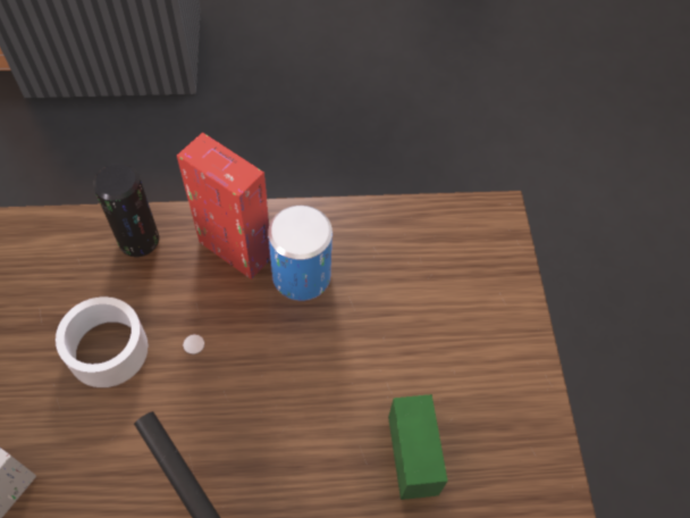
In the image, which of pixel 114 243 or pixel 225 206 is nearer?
pixel 225 206

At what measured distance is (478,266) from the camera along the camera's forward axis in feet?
3.129

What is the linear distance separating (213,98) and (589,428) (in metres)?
1.308

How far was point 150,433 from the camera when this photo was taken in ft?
2.304

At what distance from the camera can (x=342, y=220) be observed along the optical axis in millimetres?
982

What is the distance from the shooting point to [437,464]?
755 millimetres

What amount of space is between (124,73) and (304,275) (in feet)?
4.429

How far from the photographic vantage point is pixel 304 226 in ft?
2.770

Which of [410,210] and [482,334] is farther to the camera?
[410,210]

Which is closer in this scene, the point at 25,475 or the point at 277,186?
the point at 25,475

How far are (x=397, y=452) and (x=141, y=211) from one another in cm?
40.9

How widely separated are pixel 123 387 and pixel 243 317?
163 mm

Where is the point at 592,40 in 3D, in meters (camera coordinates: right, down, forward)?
(0.755, -0.666, 2.234)

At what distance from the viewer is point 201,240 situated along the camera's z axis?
945mm

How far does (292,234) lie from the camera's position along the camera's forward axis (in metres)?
0.838

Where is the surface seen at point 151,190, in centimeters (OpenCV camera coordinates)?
(-50.2, -17.8, 189.1)

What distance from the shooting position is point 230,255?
36.02 inches

